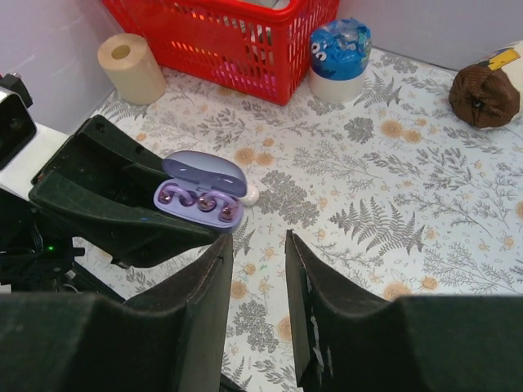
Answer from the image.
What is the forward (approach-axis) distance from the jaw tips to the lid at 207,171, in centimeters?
About 6.8 centimeters.
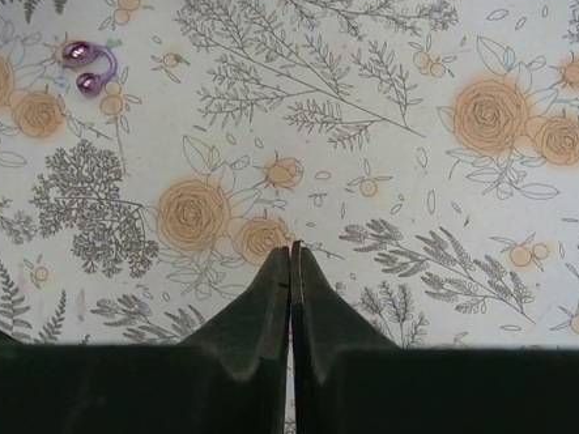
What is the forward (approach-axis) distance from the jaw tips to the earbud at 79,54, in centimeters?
About 15.5 centimeters.
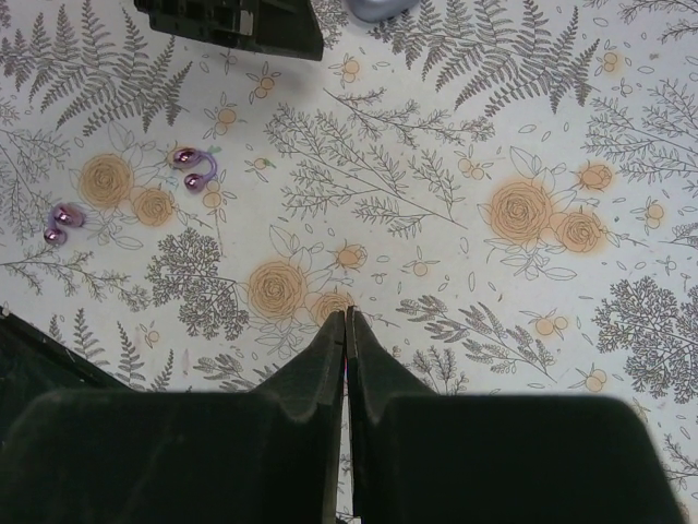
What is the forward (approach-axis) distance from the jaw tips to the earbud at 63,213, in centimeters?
About 13.3 centimeters.
